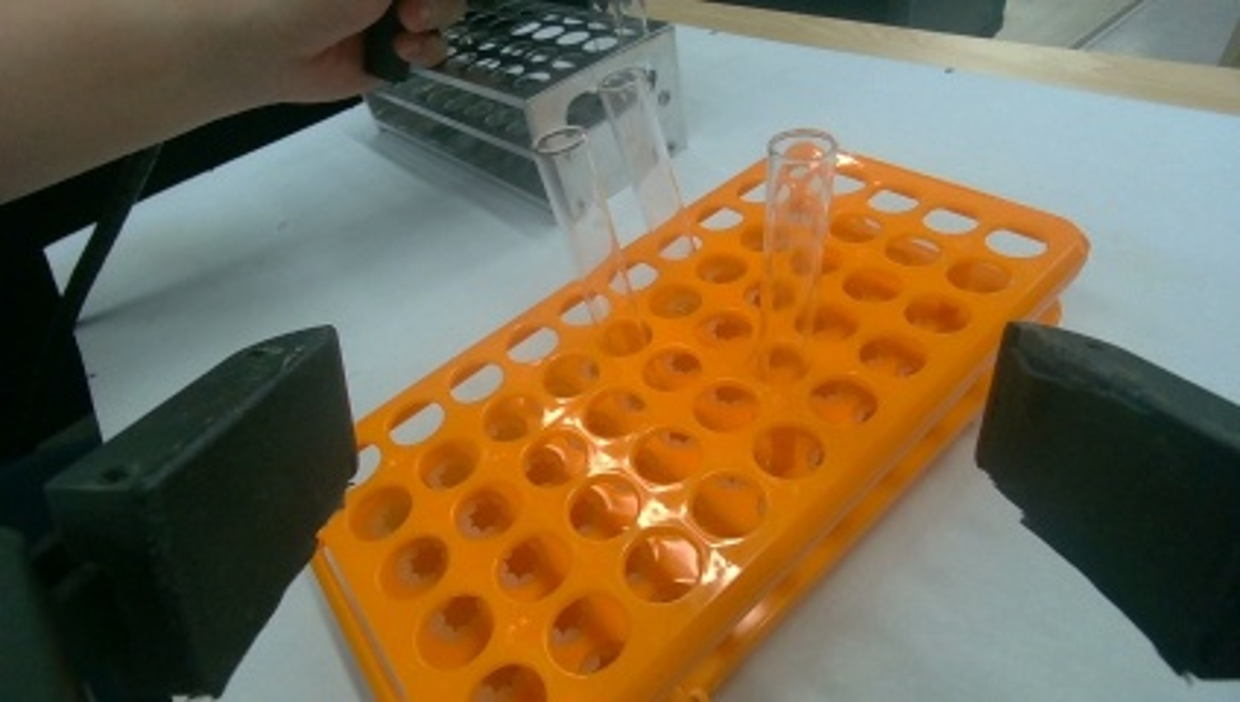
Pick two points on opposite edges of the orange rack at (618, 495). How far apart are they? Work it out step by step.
True span ≈ 24.2 cm
Edge pixels: (362, 668), (1058, 220)
Apparent span = √((1058 - 362)² + (668 - 220)²) = 828 px
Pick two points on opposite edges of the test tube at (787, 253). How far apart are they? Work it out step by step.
True span ≈ 1.3 cm
Edge pixels: (764, 252), (819, 256)
Apparent span = √((819 - 764)² + (256 - 252)²) = 55 px
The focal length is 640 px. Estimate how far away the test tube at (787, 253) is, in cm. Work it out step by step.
Depth = focal length · true span / apparent span = 640 · 1.3 / 55 = 15.1 cm
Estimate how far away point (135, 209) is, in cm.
47.8
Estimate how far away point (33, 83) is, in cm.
27.1
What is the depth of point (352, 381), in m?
0.29
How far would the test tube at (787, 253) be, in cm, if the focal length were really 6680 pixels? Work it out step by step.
Depth = focal length · true span / apparent span = 6680 · 1.3 / 55 = 157.9 cm
